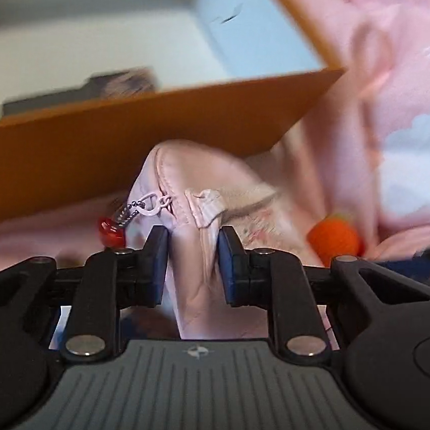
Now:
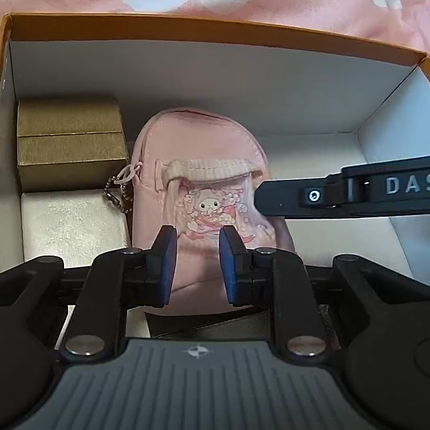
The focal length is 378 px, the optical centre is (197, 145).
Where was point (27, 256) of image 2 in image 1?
out of view
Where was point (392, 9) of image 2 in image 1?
out of view
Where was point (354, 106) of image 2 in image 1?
out of view
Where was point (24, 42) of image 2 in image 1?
out of view
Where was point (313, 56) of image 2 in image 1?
out of view
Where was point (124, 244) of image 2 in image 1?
out of view
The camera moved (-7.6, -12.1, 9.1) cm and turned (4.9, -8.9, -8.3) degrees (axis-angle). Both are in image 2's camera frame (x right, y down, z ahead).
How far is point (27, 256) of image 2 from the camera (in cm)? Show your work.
Match in image 1: out of view, so can't triangulate
Depth ≈ 17.3 cm
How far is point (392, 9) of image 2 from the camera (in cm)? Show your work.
Match in image 1: out of view, so can't triangulate
Depth ≈ 52.3 cm
